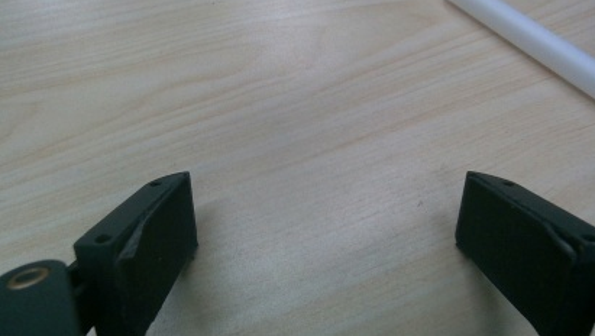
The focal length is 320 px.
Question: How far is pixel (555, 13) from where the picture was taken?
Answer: ~160 millimetres

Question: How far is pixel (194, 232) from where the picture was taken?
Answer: ~101 millimetres

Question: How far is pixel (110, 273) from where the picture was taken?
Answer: ~57 millimetres

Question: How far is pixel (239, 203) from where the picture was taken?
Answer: ~109 millimetres

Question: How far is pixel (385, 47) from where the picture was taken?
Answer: ~147 millimetres

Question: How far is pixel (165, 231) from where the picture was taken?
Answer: ~73 millimetres

